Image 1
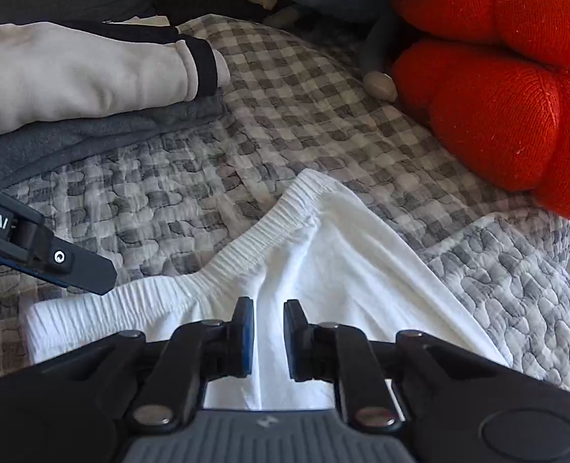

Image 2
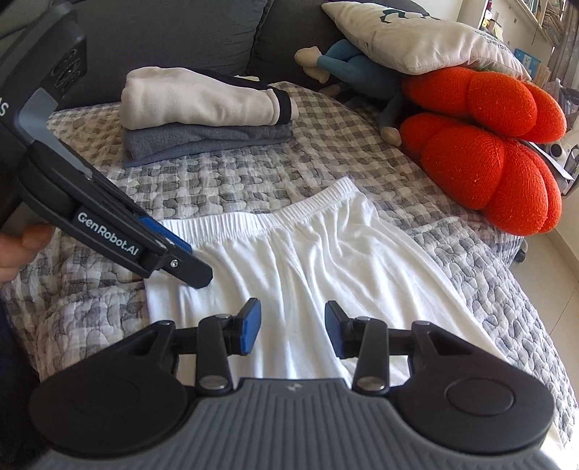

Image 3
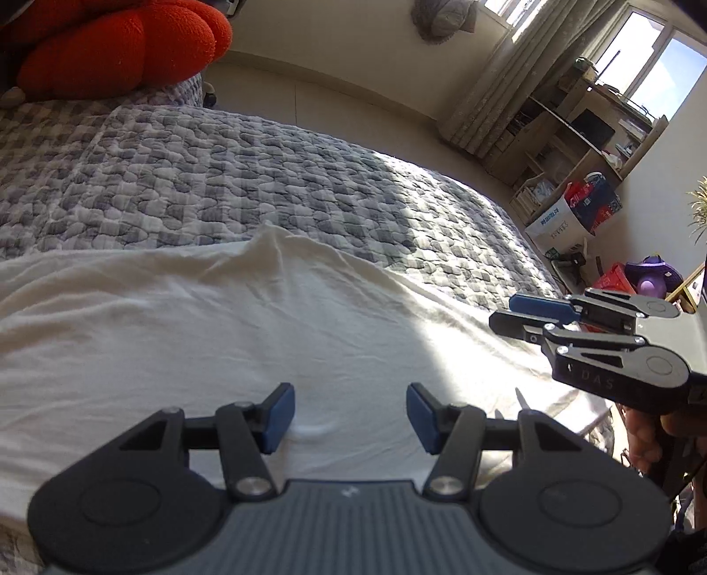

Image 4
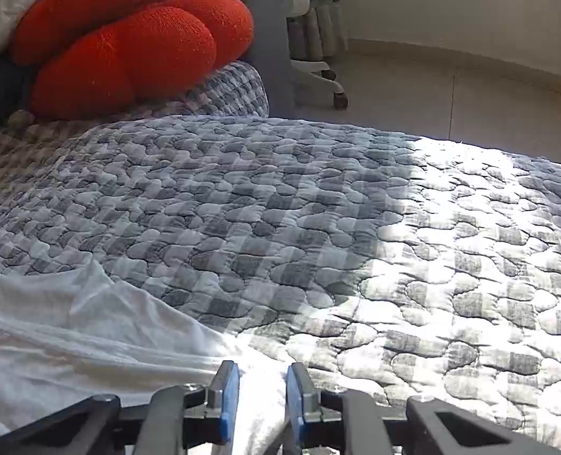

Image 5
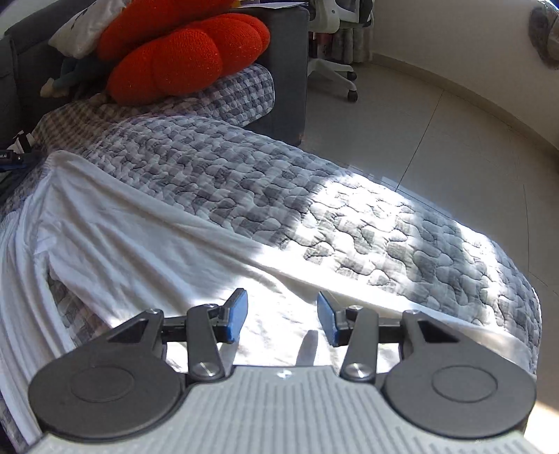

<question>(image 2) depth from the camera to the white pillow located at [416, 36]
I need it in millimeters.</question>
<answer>~320 mm.</answer>
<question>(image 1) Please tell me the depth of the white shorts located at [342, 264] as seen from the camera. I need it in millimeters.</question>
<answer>~235 mm.</answer>
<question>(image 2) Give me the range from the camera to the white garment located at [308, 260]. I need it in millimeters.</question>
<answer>~211 mm.</answer>
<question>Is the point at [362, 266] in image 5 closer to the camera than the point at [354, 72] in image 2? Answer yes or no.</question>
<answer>Yes.</answer>
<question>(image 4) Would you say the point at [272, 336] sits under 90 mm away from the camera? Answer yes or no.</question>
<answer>No.</answer>
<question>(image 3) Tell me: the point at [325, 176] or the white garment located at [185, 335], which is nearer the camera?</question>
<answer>The white garment located at [185, 335].</answer>
